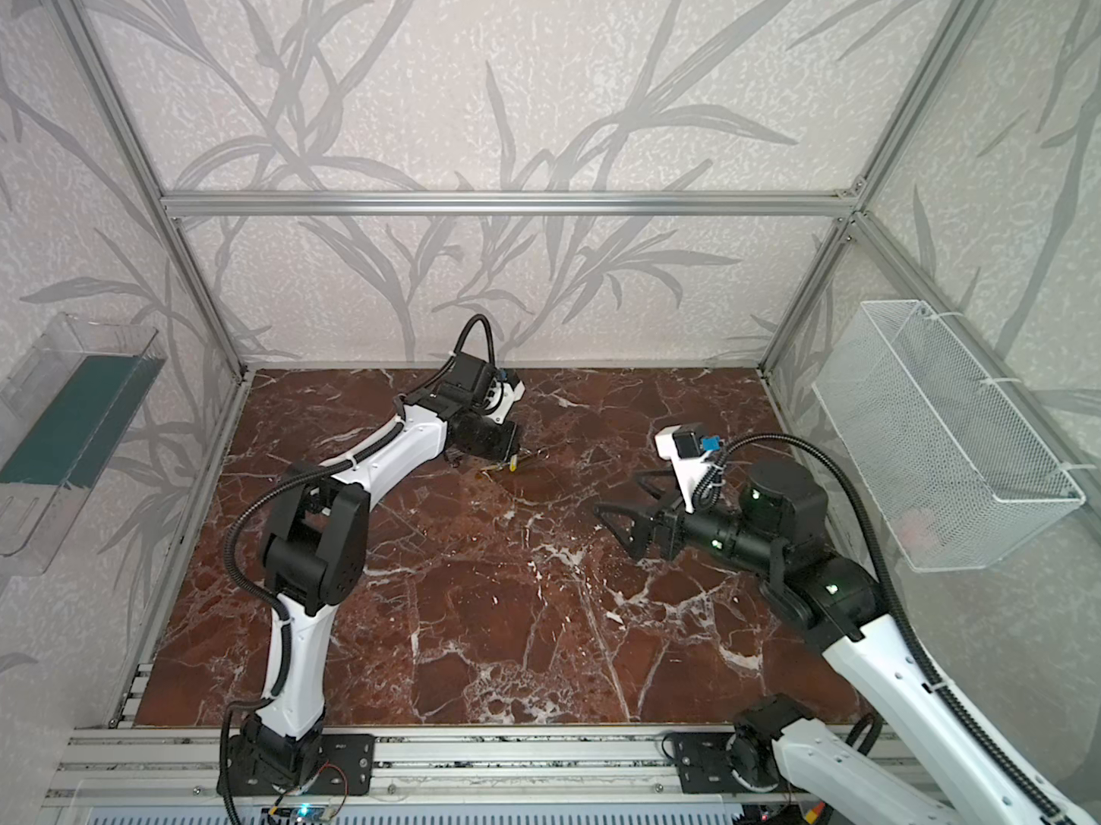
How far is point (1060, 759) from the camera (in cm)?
65.8
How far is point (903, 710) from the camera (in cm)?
45.6
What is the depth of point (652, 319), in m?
1.204
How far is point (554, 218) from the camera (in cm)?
102.8
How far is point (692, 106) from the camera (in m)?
0.874
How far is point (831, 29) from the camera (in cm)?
79.6
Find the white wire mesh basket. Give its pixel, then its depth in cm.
(954, 490), 78.4 cm
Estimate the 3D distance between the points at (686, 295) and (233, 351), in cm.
97.6
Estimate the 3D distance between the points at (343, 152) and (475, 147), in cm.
21.9
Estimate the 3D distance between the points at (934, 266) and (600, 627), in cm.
74.7
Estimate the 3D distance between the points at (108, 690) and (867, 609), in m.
1.008
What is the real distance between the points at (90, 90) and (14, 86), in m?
0.131
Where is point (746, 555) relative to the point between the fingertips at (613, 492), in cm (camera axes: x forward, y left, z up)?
-11.9, -11.0, -5.0
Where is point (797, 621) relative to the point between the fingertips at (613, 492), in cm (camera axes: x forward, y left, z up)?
-19.1, -12.2, -9.2
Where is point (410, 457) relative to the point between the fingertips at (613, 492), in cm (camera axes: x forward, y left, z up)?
-4.4, 25.0, 4.7
